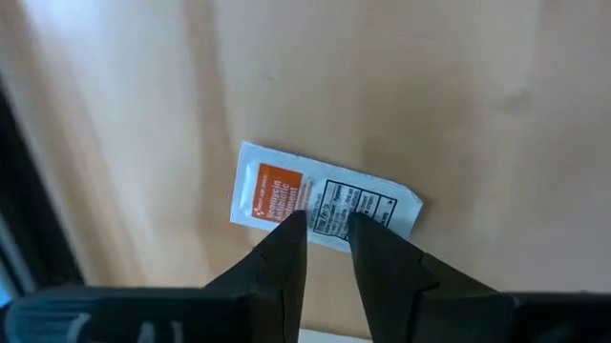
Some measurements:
Which way, and how far, should the hand shift sideways to be centered on the packet at pixel (x=323, y=199)?

left: 5mm

Up or down, going by the wrist camera, to point the end effector at the packet at pixel (x=323, y=199)?

up

